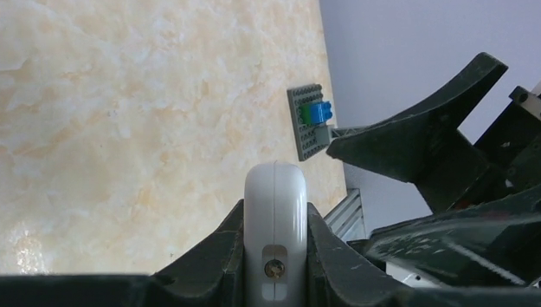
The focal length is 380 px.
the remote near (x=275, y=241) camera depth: 3.7 in
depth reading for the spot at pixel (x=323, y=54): 31.8 in
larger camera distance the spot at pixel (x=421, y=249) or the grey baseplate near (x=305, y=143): The grey baseplate near (x=305, y=143)
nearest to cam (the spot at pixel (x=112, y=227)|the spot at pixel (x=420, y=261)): The spot at pixel (x=420, y=261)
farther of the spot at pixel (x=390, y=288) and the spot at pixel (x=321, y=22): The spot at pixel (x=321, y=22)
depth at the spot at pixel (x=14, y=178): 11.0 in
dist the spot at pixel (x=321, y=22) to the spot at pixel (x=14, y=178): 26.9 in
